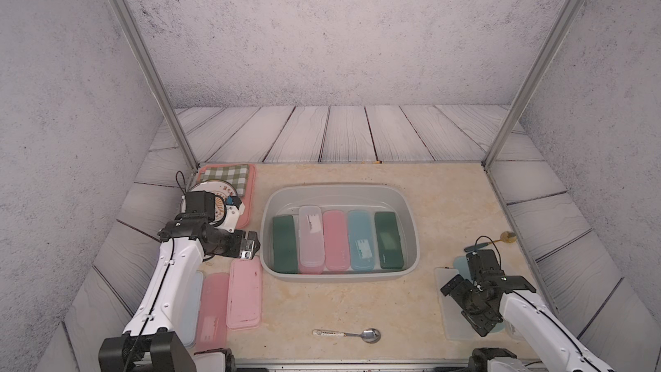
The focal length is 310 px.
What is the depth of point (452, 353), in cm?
79.5
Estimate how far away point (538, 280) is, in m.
0.97
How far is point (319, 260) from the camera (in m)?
0.93
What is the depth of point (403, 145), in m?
1.21
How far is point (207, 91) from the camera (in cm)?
103.1
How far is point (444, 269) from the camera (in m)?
0.94
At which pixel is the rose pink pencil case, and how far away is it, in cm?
(211, 327), 82.4 cm
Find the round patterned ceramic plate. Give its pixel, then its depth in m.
(220, 189), 1.121 m
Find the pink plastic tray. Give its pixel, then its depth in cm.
(251, 169), 120.8 cm
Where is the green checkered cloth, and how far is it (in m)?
(237, 176), 1.175 m
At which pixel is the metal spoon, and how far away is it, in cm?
(371, 335), 80.2 cm
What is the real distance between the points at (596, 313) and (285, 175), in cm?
100.8
